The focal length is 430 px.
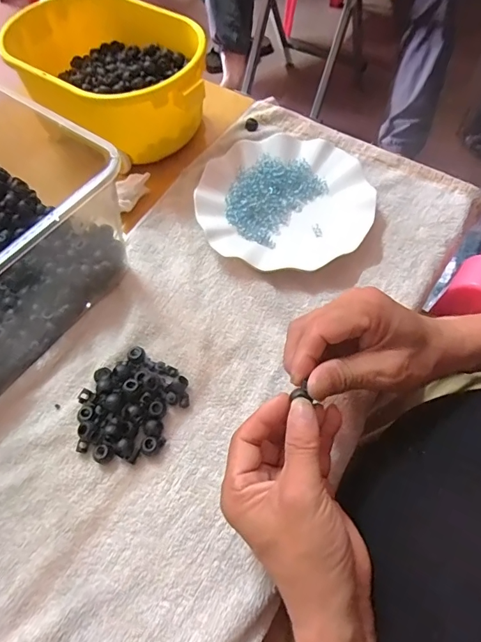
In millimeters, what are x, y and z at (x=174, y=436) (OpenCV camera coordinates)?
(-54, 95, 356)

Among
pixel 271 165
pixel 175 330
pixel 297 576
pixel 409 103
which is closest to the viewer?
pixel 297 576

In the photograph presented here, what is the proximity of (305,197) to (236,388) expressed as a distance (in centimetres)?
22.7

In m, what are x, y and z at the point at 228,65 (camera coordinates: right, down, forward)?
(-0.035, -0.735, 1.218)

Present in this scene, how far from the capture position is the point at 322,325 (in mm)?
294

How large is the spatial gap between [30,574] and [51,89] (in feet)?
1.45

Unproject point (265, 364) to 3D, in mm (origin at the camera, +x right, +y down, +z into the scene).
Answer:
(22, 39, 384)

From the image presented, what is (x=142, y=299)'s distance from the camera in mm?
413

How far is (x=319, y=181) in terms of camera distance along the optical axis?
47.3 cm

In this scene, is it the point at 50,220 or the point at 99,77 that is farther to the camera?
the point at 99,77

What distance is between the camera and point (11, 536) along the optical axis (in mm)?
325

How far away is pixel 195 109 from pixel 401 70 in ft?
2.95

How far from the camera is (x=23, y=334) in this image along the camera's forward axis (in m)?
0.38

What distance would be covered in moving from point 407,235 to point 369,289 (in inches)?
6.92

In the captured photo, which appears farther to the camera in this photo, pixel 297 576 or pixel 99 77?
pixel 99 77

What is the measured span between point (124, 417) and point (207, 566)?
0.13 meters

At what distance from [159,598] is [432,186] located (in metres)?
0.47

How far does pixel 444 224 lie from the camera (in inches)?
17.82

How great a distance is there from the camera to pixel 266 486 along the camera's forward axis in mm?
276

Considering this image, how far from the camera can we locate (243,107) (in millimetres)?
562

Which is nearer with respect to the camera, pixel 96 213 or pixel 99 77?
pixel 96 213

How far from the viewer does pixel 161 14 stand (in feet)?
1.59

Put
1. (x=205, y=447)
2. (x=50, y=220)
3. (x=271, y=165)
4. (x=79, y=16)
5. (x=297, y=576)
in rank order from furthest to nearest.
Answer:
(x=79, y=16), (x=271, y=165), (x=205, y=447), (x=50, y=220), (x=297, y=576)
